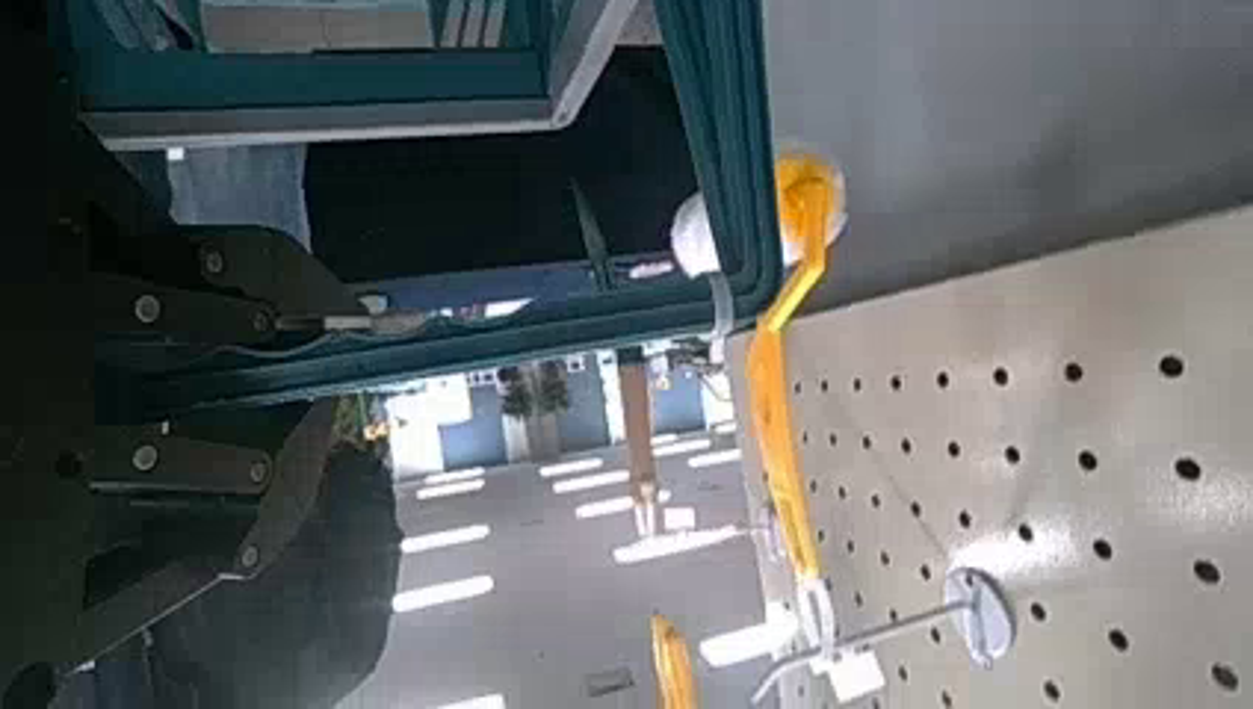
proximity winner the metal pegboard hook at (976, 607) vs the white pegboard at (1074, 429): the white pegboard
